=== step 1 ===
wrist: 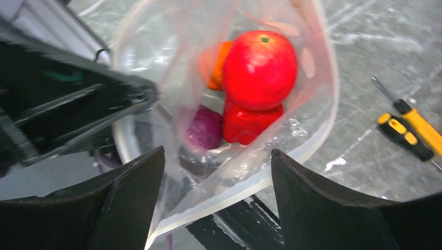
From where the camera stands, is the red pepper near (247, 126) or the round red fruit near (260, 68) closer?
round red fruit

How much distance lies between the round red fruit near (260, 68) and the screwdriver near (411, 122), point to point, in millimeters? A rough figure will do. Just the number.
235

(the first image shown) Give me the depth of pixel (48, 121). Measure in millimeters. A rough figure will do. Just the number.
129

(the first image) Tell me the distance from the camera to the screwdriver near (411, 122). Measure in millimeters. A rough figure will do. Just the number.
297

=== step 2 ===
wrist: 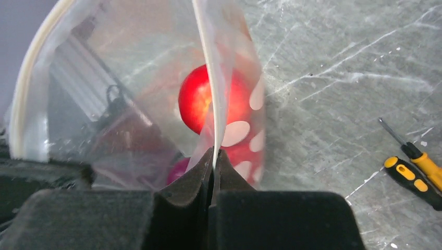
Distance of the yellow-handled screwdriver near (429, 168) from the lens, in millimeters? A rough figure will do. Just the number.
275

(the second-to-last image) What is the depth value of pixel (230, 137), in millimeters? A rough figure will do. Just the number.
294

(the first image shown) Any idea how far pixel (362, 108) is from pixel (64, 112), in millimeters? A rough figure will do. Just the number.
346

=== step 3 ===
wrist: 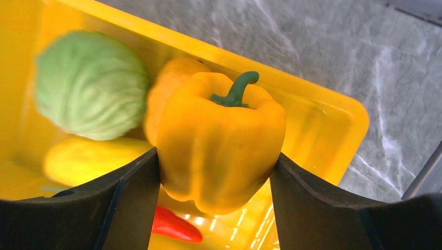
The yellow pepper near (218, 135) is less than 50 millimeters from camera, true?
no

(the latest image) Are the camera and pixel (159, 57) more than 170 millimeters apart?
yes

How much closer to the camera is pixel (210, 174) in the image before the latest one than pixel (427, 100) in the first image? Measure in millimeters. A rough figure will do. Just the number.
205

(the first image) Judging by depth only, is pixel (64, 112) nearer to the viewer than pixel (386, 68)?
yes

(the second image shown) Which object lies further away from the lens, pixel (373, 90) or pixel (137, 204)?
pixel (373, 90)

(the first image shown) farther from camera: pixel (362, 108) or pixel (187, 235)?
pixel (187, 235)

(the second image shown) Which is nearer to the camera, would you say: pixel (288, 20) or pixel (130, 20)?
pixel (288, 20)

